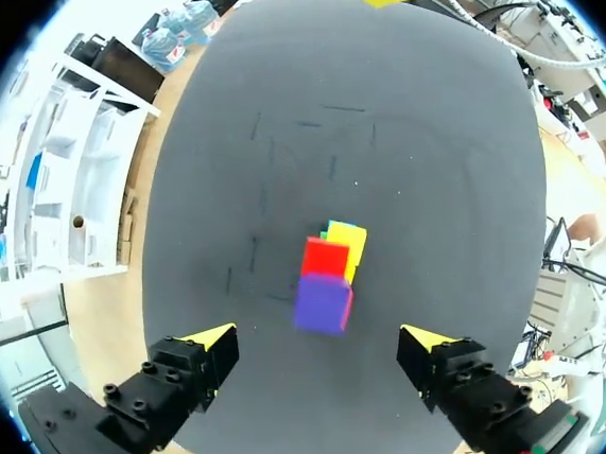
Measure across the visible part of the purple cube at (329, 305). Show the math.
Real size ≈ 3.8 cm
Edge pixels: (296, 300), (349, 308)
Size in pixels = sqrt((349 - 296)^2 + (308 - 300)^2) = 54 px
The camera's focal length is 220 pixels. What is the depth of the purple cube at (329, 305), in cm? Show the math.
Distance from the camera = focal length * real size / size in pixels = 220 * 3.8 / 54 = 15.5 cm
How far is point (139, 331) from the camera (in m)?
1.156
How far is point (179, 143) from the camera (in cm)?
28.8
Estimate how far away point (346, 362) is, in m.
0.274
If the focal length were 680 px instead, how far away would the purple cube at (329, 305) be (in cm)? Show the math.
Distance from the camera = focal length * real size / size in pixels = 680 * 3.8 / 54 = 47.9 cm
